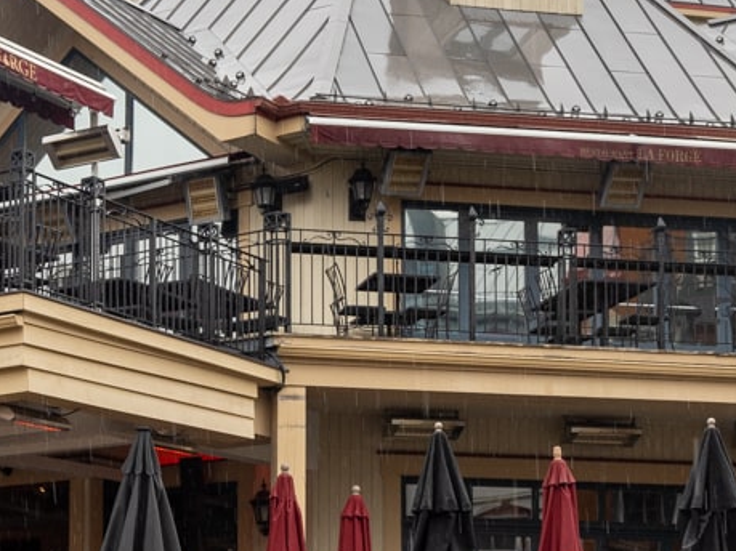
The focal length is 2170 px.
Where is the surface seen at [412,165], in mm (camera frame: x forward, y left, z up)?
(19813, -409, 1003)

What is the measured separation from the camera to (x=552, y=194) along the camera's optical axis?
2054 centimetres

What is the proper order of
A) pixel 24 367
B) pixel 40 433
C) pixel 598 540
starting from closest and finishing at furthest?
1. pixel 24 367
2. pixel 40 433
3. pixel 598 540

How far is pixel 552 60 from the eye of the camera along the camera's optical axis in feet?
71.0

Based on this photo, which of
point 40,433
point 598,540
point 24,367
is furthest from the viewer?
point 598,540

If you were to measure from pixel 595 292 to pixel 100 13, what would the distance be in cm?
563

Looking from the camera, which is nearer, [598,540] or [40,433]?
[40,433]

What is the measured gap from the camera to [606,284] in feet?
62.2

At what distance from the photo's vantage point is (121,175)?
68.4 feet

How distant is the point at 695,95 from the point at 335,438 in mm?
5244

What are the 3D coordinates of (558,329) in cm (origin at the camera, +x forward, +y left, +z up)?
(1890, -165, -46)

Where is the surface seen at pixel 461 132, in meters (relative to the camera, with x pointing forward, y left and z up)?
(19.15, -0.82, 1.27)

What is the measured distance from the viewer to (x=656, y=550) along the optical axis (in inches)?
814

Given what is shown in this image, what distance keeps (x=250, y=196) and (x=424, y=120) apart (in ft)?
6.12

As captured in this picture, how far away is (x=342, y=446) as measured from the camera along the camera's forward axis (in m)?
20.0

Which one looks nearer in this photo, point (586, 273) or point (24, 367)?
point (24, 367)

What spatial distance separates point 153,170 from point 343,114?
231 centimetres

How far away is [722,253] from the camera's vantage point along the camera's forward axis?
20.8 m

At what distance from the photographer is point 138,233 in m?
17.1

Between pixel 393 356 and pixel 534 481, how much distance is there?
3.10 meters

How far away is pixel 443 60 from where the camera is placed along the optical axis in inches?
830

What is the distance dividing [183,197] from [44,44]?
305cm

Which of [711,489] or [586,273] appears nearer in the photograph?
[711,489]
